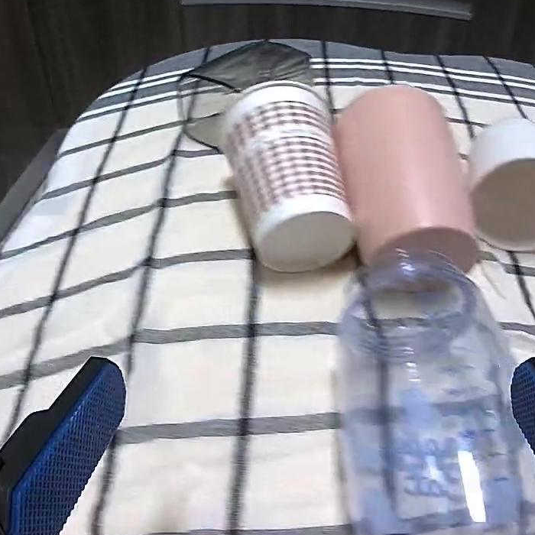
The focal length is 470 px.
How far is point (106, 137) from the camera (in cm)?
35.3
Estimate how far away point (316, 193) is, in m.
0.23
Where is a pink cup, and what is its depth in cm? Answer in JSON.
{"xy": [401, 166], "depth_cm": 23.8}
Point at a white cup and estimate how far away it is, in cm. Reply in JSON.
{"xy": [520, 183], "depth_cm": 24.6}
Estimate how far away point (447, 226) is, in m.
0.21
